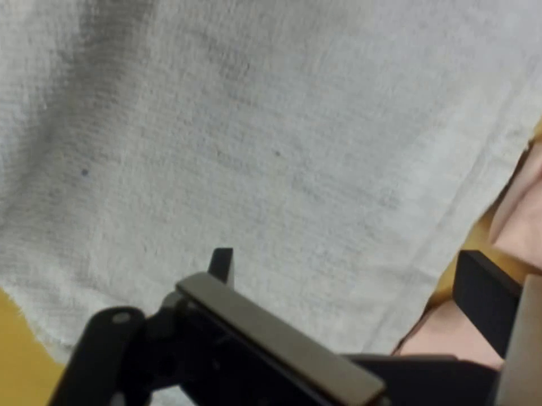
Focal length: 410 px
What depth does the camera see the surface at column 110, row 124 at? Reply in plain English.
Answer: Roughly 25.1 cm from the viewpoint.
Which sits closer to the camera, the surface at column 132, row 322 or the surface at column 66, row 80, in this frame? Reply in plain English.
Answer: The surface at column 132, row 322 is nearer.
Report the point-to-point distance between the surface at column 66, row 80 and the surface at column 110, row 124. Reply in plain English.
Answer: About 3.5 cm apart.
